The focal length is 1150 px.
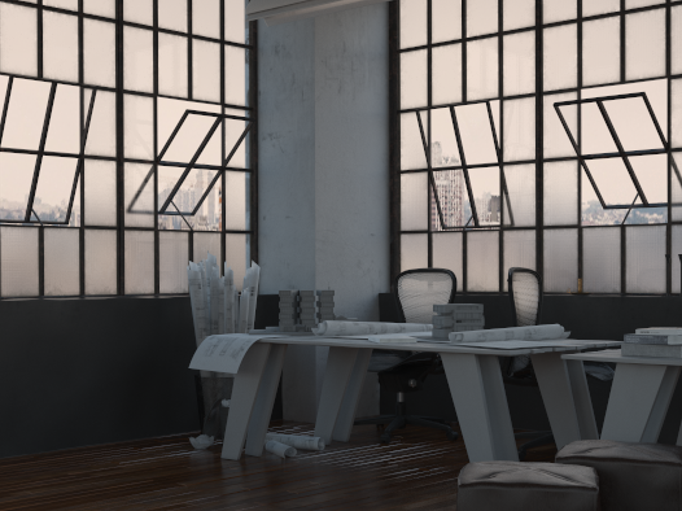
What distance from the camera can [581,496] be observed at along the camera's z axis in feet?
11.7

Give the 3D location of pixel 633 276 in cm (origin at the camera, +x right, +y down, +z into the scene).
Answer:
(185, 14, 737)

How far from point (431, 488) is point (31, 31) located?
3.70 meters

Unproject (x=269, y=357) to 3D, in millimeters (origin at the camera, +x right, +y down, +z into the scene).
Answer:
(-409, 577, 6485)

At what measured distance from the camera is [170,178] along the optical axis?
313 inches

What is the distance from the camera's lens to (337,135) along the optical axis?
822 cm

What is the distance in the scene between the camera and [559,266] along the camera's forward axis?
772 cm

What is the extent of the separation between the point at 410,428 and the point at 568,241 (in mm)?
1630

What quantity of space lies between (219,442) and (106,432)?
70 cm

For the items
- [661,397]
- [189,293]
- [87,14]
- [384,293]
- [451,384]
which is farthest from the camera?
[384,293]

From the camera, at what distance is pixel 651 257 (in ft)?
23.9

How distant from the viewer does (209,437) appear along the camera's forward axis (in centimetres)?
688

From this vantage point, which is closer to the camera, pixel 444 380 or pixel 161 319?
pixel 161 319

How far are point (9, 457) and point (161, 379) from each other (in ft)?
3.93

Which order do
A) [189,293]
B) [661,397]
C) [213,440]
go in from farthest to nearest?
[189,293]
[213,440]
[661,397]

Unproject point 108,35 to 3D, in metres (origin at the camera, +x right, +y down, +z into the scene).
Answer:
(-1.51, -1.43, 7.45)

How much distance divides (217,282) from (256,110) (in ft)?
5.20

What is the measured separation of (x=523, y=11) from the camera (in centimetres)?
793

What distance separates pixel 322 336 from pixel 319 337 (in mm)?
161

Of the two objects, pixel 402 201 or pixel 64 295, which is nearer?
pixel 64 295

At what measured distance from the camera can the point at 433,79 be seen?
8425 mm

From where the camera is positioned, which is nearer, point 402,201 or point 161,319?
point 161,319

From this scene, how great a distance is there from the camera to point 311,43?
807 centimetres
